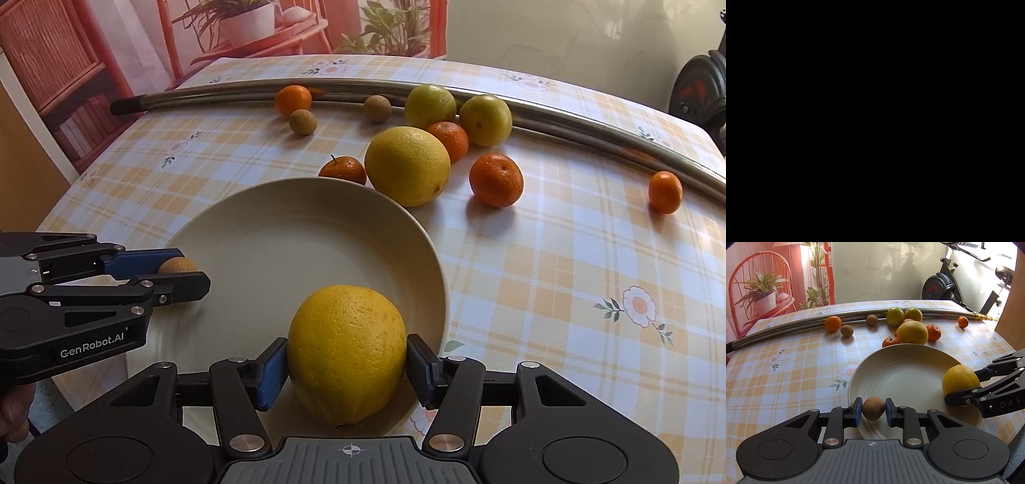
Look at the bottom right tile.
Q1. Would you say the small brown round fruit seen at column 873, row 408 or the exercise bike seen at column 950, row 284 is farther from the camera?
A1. the exercise bike

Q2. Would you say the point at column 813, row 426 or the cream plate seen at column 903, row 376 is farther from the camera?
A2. the cream plate seen at column 903, row 376

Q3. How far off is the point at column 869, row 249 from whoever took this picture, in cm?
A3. 96.7 centimetres

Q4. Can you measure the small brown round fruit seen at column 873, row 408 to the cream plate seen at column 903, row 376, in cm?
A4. 9.9 centimetres

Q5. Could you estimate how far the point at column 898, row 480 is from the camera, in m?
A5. 0.038 metres

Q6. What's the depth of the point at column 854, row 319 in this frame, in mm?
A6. 331 millimetres

